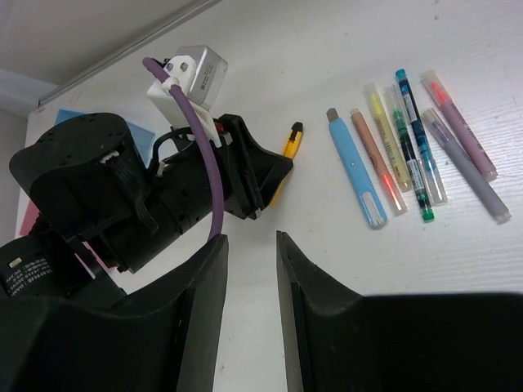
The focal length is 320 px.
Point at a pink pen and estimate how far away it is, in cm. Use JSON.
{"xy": [433, 85], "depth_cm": 30.6}
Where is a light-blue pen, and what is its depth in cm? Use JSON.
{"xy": [355, 167], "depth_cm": 33.0}
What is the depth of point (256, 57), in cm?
43.5
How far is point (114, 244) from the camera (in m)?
0.222
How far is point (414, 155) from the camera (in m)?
0.306
